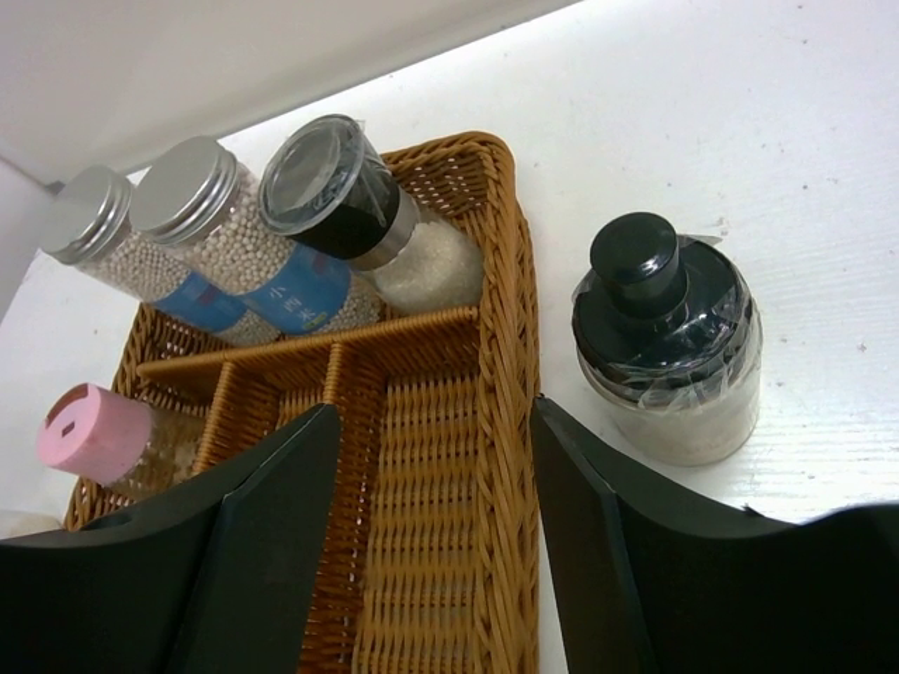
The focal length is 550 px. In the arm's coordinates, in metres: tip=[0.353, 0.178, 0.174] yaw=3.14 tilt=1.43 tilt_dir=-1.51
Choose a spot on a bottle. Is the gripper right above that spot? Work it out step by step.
Bottle: at (666, 323)
Going straight down, the gripper lands at: (580, 525)
Gap right in the image ≈ 0.061 m
Gap up in the image ≈ 0.033 m
Image right, in the arm's axes = (cos(yaw), sin(yaw)) = (cos(3.14), sin(3.14)) = (-1.000, 0.002)
Image up, in the arm's axes = (-sin(yaw), cos(yaw)) = (-0.002, -1.000)
Move = gap right * image right + gap up * image up = 0.061 * (-1.000, 0.002) + 0.033 * (-0.002, -1.000) = (-0.061, -0.033) m
New position = tip + move = (0.353, 0.178) + (-0.061, -0.033) = (0.292, 0.145) m
Distance to move = sqrt((-0.061)^2 + (-0.033)^2) = 0.069 m
Lined up (within 0.02 m)? 0.069 >= 0.02, so no
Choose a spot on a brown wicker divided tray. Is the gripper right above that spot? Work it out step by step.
Brown wicker divided tray: at (426, 586)
Going straight down, the gripper lands at: (580, 525)
Gap right in the image ≈ -0.083 m
Gap up in the image ≈ -0.021 m
Image right, in the arm's axes = (cos(yaw), sin(yaw)) = (cos(3.14), sin(3.14)) = (-1.000, 0.002)
Image up, in the arm's axes = (-sin(yaw), cos(yaw)) = (-0.002, -1.000)
Move = gap right * image right + gap up * image up = -0.083 * (-1.000, 0.002) + (-0.021) * (-0.002, -1.000) = (0.083, 0.021) m
New position = tip + move = (0.353, 0.178) + (0.083, 0.021) = (0.436, 0.199) m
Distance to move = sqrt(0.083^2 + 0.021^2) = 0.086 m
Lined up (within 0.02 m)? 0.086 >= 0.02, so no
